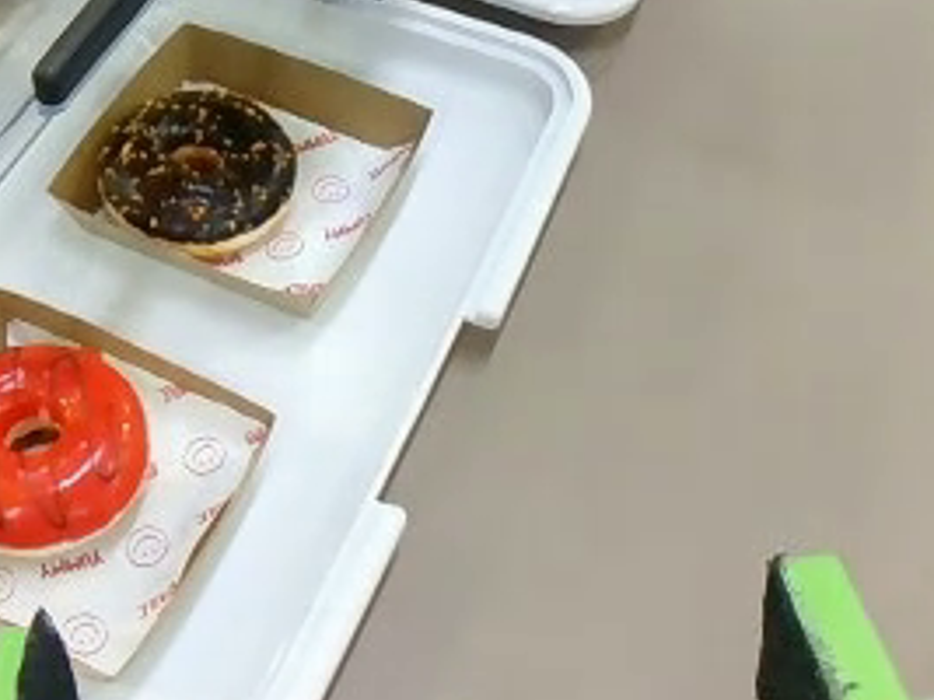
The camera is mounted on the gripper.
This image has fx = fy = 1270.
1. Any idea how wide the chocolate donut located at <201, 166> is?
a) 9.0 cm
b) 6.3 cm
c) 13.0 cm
a
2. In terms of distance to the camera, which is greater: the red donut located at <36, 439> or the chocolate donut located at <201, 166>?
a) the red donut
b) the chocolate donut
b
